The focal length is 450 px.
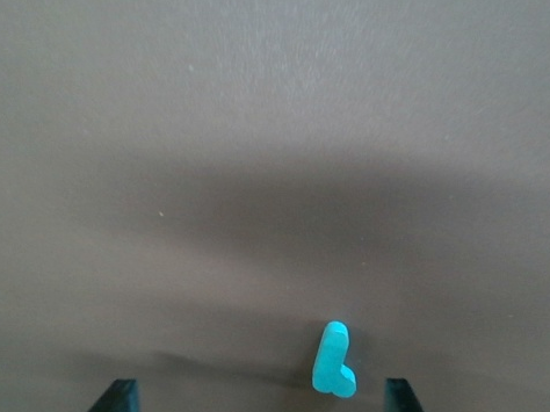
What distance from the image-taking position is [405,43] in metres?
0.144

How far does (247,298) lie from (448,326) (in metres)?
0.074

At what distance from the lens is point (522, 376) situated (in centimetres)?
16.2

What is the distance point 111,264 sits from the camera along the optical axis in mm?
167

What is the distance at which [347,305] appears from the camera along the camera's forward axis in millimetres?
162

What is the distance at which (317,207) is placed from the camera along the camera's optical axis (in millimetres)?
156

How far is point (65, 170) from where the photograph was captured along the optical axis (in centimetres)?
16.2

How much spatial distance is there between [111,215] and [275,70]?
3.04 inches

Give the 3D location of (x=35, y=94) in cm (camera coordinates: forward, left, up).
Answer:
(15.8, 8.2, 3.8)

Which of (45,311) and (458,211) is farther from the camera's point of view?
(45,311)

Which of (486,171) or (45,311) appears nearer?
(486,171)

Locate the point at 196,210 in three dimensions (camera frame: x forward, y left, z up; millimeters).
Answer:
(160, 28, -2)

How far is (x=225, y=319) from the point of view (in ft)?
0.549

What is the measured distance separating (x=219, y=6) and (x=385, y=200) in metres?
0.084

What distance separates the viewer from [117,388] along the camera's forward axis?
5.59 inches

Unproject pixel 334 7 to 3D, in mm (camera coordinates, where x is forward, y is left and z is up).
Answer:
(144, -19, 63)

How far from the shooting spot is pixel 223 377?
6.77 inches

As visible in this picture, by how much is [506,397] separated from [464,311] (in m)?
0.039

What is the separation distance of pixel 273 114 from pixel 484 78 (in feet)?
0.229

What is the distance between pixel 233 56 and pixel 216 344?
104mm
